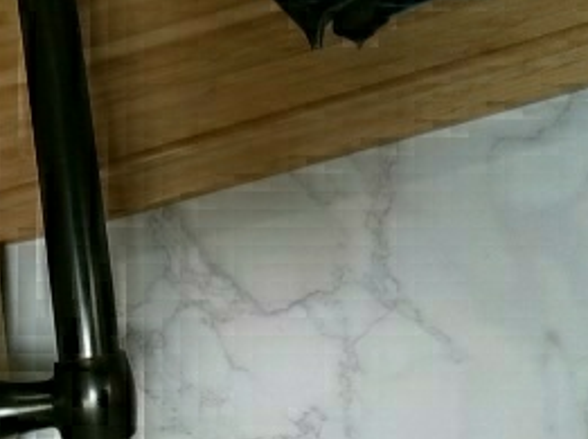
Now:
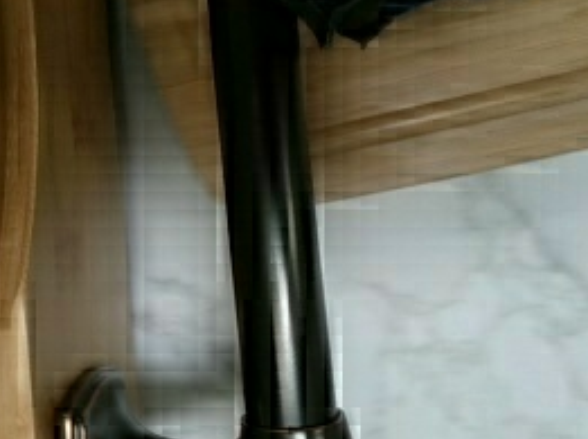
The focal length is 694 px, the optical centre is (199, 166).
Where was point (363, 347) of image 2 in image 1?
hidden
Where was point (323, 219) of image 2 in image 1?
hidden
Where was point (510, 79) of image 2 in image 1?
[174, 138]
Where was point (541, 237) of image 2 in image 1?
[205, 250]
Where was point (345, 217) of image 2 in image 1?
hidden
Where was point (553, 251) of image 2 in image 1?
[213, 259]
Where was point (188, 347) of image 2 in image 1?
out of view
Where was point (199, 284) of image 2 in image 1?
out of view
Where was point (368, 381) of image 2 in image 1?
hidden
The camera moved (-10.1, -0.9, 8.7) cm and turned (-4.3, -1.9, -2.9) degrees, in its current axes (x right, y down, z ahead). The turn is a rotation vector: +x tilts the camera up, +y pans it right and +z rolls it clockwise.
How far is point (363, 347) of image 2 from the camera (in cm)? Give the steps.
In image 1: hidden, so can't triangulate
Depth ≈ 23.6 cm
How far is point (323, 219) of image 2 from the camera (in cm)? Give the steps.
In image 1: hidden, so can't triangulate
Depth ≈ 23.9 cm
